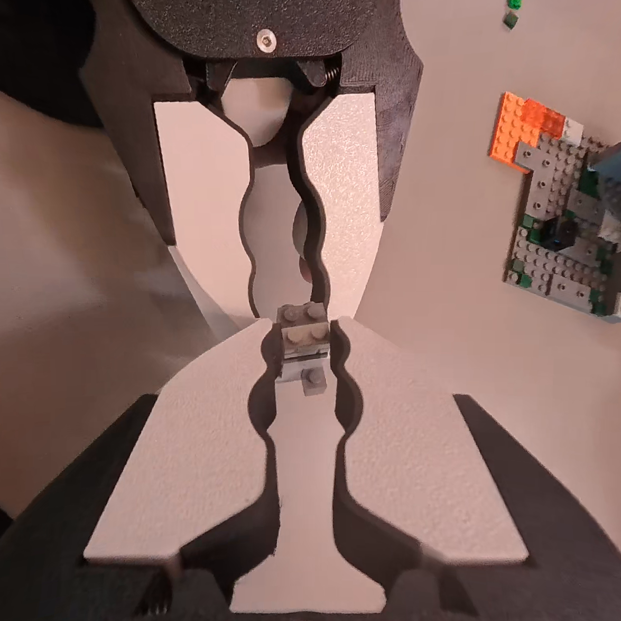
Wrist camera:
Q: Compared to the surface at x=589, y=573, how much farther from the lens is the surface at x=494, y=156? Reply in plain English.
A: The additional distance from the camera to the surface at x=494, y=156, beyond the surface at x=589, y=573, is 24.5 cm.
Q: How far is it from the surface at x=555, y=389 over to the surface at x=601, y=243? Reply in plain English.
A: The surface at x=555, y=389 and the surface at x=601, y=243 sit about 11.1 cm from each other.
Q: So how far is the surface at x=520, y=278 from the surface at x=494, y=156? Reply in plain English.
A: Between the surface at x=520, y=278 and the surface at x=494, y=156, the distance is 8.5 cm.
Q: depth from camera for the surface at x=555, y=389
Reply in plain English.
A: In camera coordinates, the surface at x=555, y=389 has a depth of 29.2 cm.
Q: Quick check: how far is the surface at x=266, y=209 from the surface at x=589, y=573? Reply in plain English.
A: The surface at x=266, y=209 and the surface at x=589, y=573 sit about 23.1 cm from each other.
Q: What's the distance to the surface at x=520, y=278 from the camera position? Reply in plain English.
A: The camera's distance to the surface at x=520, y=278 comes out to 29.1 cm.
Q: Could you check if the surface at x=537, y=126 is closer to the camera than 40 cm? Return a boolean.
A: true
